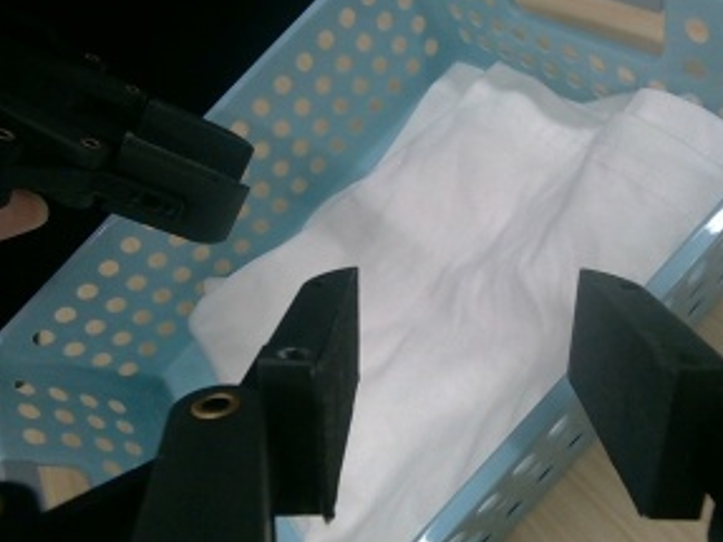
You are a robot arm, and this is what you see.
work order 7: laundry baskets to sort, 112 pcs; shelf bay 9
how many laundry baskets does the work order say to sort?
112 pcs

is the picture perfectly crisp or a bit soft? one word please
soft

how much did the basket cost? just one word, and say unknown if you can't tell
unknown

From where this photo was taken, how far away is the point at column 182, row 253? Measure in cm. Number only.
28.7

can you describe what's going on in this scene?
a light blue plastic basket with rows of round holes holds some white fabric. black gripper jaws reach in from the bottom of the view, and another black gripper is at the upper left with a bit of someone's finger showing beside it. a light wood-look surface shows beneath the basket.

Check whether the cloth located at column 484, row 258 lies at a greater depth than the point at column 381, row 528.
Yes

